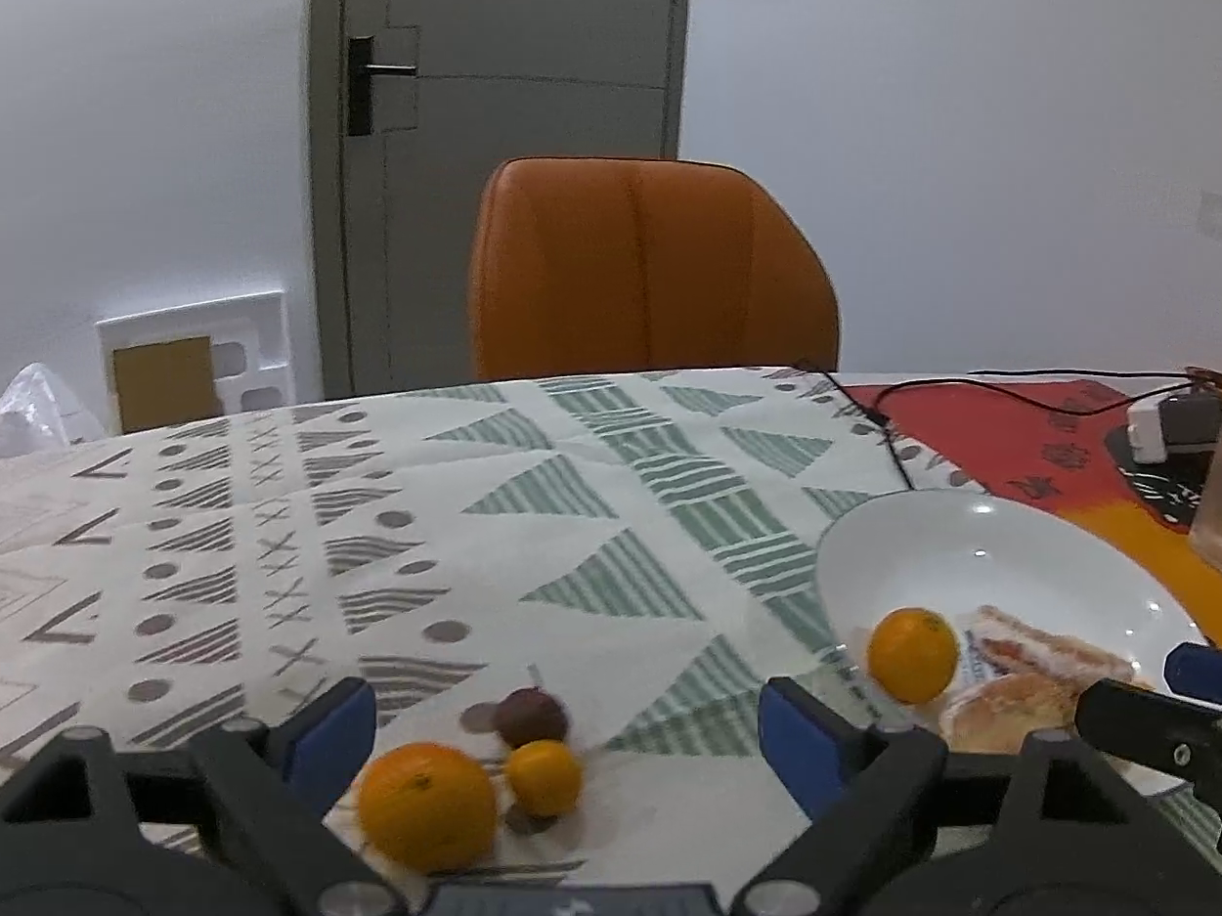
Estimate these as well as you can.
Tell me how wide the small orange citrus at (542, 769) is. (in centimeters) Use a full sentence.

To grasp the small orange citrus at (542, 769), the gripper must open about 2.3 centimeters.

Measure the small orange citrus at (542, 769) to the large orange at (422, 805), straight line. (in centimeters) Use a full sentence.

The 3D distance between the small orange citrus at (542, 769) and the large orange at (422, 805) comes to 4.3 centimeters.

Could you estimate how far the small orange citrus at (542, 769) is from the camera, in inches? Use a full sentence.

The distance from the camera to the small orange citrus at (542, 769) is 8.6 inches.

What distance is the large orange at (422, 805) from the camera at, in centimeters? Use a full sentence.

Along the camera's viewing axis, the large orange at (422, 805) is 19.0 centimeters out.

